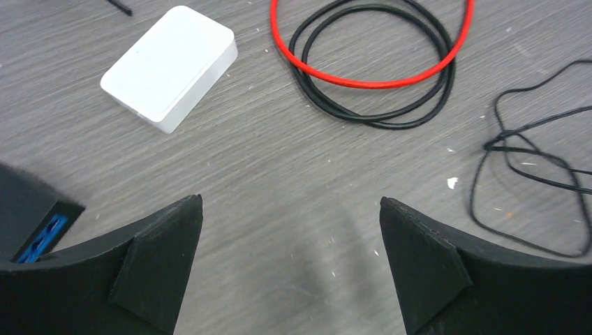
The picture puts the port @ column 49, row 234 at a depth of 210 mm.
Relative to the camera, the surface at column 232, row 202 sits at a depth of 230 mm.
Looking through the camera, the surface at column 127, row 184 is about 236 mm away.
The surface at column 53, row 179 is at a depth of 238 mm.
